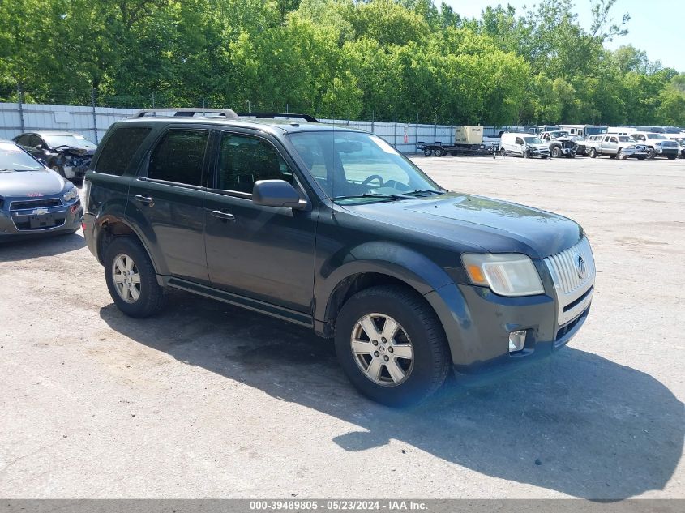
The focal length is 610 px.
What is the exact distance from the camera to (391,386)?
398cm

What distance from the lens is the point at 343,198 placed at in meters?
4.47

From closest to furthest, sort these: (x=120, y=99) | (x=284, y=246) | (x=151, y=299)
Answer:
(x=284, y=246), (x=151, y=299), (x=120, y=99)

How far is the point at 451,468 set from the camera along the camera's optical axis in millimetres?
3354

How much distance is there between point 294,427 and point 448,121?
58.8 m

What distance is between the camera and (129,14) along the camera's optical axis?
125ft

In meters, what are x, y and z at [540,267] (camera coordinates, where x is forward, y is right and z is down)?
(3.79, 1.23, 0.07)

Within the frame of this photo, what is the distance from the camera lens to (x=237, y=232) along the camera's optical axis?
4727 mm

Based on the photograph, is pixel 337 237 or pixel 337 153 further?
pixel 337 153

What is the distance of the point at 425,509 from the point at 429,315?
3.92 ft

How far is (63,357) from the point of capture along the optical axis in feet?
15.8

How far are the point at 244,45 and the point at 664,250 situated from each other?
35.8 metres

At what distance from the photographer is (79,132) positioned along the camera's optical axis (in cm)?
2684

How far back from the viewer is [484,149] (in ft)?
150

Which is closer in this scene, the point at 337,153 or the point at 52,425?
the point at 52,425

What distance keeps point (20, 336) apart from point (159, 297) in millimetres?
1186

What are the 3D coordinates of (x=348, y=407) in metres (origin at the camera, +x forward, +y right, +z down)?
(4.05, 0.04, 1.00)

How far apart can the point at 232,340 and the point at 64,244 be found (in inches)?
207

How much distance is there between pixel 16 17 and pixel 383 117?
31037mm

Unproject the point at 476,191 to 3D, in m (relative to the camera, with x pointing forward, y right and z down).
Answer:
(17.89, 3.93, -1.90)

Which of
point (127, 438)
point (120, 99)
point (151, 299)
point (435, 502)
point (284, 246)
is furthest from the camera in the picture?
point (120, 99)

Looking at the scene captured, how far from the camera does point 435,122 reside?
58.0 metres

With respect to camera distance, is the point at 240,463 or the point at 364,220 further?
the point at 364,220
